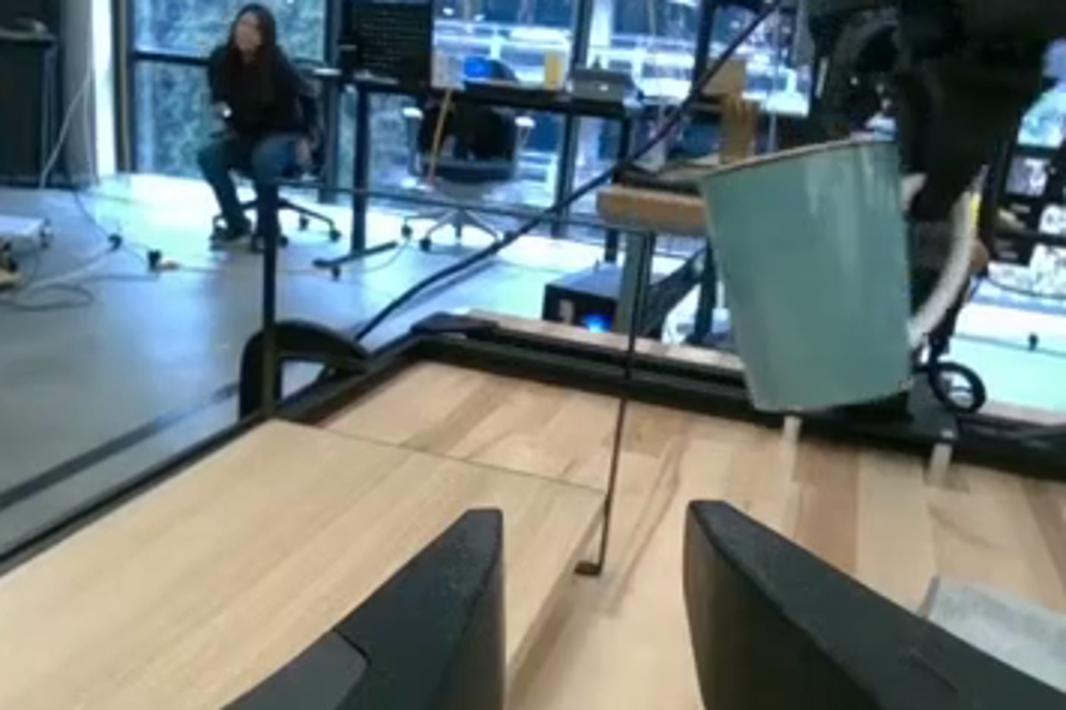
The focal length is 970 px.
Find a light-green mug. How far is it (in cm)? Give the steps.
Pixel: (806, 205)
Opposite edges: (825, 146), (881, 397)
Apparent size = sqrt((881 - 825)**2 + (397 - 146)**2) = 257 px
True size ~ 12.2 cm
Distance from the camera = focal length * true size / apparent size = 970 * 12.2 / 257 = 46.0 cm
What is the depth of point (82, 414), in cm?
262.6
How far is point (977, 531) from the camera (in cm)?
60.8
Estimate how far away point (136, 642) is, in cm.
36.0
